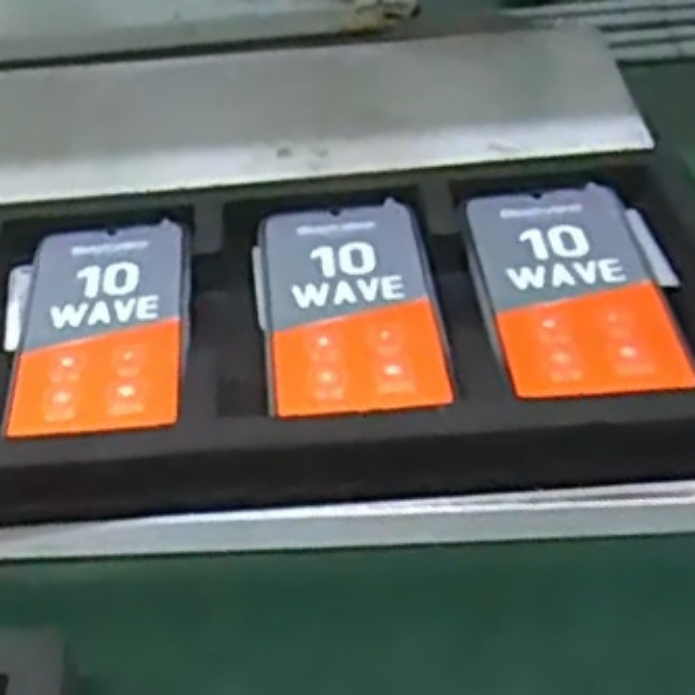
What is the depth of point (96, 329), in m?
0.600
